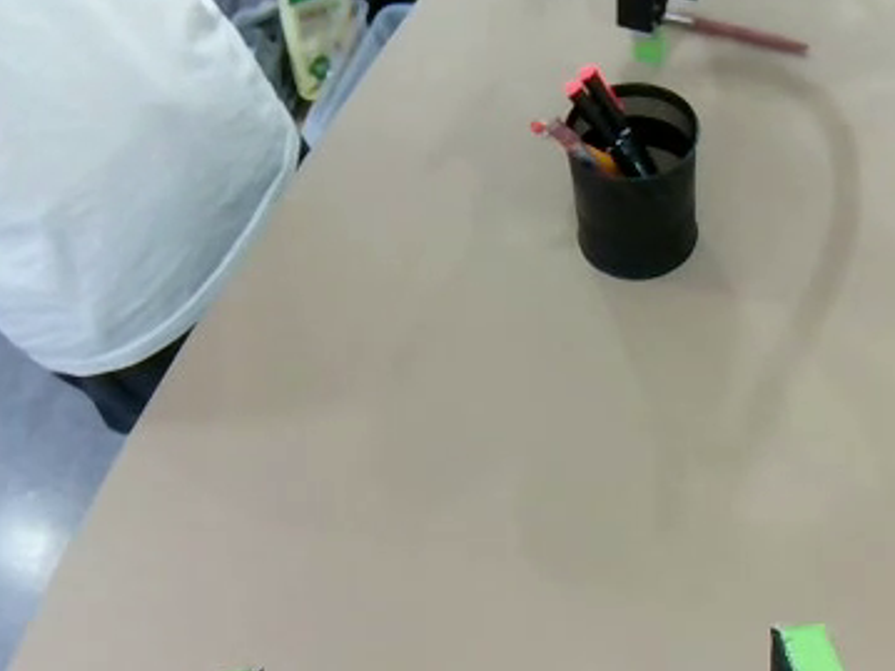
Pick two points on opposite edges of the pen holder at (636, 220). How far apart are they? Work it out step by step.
Physical size: about 7.3 cm
Edges: (574, 180), (694, 180)
Size in the image = 694 - 574 = 120 px
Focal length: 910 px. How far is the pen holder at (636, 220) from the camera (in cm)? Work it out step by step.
Distance = focal length * physical size / size in the image = 910 * 7.3 / 120 = 55.4 cm
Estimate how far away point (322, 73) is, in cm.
188.8
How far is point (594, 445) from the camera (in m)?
0.543
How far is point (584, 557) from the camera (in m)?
0.512
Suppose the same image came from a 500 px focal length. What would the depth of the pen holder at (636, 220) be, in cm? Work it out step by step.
Distance = focal length * physical size / size in the image = 500 * 7.3 / 120 = 30.4 cm
